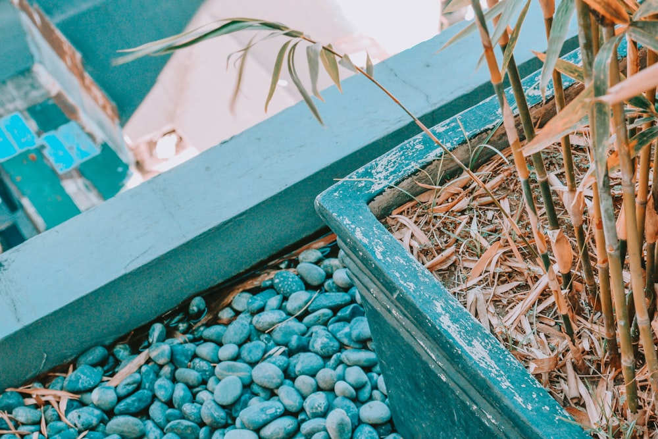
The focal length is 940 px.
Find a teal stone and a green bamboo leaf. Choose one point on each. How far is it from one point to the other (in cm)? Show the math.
Teal stone: at (261, 414), depth ≈ 126.6 cm
Green bamboo leaf: at (301, 85), depth ≈ 79.0 cm
Offset across the image ≈ 38.1 cm
Depth offset = 126.6 - 79.0 = 47.6 cm
Straight-line distance = √(offset across the image² + depth offset²) = √(38.1² + 47.6²) = 61.0 cm
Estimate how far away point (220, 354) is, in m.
1.371
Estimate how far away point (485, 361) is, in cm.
91.6
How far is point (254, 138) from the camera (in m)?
1.457
